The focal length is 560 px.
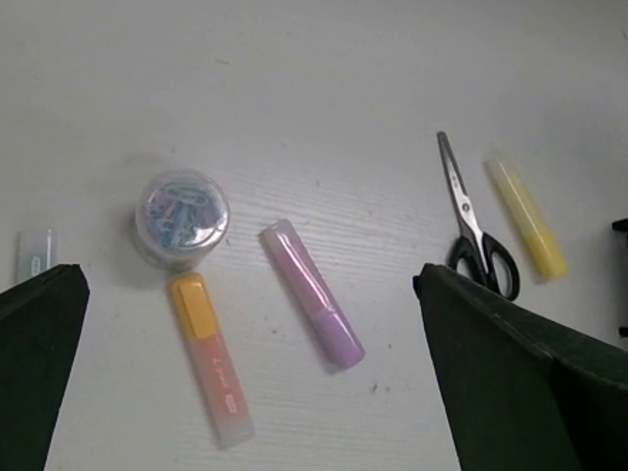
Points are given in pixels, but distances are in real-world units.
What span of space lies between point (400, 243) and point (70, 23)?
0.308 metres

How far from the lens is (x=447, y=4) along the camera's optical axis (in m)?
0.543

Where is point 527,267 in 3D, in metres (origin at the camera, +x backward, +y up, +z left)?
(-0.503, -0.028, -0.186)

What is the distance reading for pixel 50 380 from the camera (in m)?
0.123

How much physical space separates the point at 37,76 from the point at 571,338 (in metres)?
0.397

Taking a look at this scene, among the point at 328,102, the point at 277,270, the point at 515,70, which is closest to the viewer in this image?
the point at 277,270

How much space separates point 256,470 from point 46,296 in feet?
0.972

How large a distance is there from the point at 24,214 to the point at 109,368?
4.61 inches

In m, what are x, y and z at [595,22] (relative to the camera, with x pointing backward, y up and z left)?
(-0.616, 0.232, -0.305)

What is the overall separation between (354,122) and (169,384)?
25.6 centimetres

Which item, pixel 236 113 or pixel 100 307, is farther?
pixel 236 113

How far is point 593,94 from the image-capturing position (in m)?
0.586

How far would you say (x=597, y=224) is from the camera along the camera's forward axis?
1.790ft

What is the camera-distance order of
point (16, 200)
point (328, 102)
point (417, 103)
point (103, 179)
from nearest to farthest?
point (16, 200)
point (103, 179)
point (328, 102)
point (417, 103)

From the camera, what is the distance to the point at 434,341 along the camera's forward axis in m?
0.144

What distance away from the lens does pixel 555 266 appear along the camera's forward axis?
493mm

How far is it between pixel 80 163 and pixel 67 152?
0.039 ft

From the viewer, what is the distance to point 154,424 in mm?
361

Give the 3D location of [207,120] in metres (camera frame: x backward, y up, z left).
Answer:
(-0.424, 0.089, 0.082)

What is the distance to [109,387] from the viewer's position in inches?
14.00

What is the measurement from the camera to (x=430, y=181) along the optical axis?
486 mm

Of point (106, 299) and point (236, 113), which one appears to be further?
point (236, 113)

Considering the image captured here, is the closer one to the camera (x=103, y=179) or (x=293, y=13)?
(x=103, y=179)
